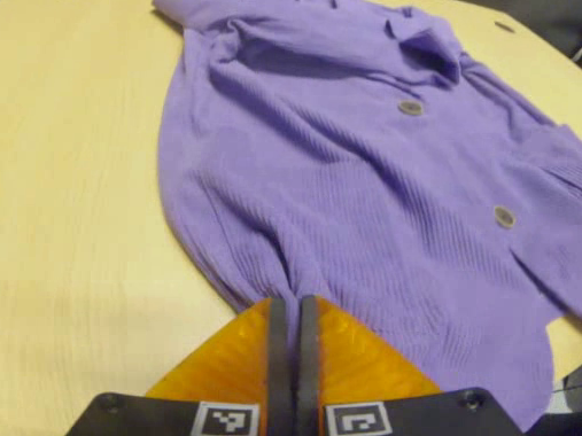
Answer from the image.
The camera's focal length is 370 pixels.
Now determine: the spot at [107, 39] or the spot at [276, 123], which is farther from the camera? Tell me briefly. Answer: The more distant is the spot at [107, 39].
Q: distance between the spot at [192, 251] and the spot at [276, 123]? Tell me briefly. Answer: They're about 0.133 m apart.
Less than 0.09 m between the lens and the spot at [192, 251]? Answer: No.
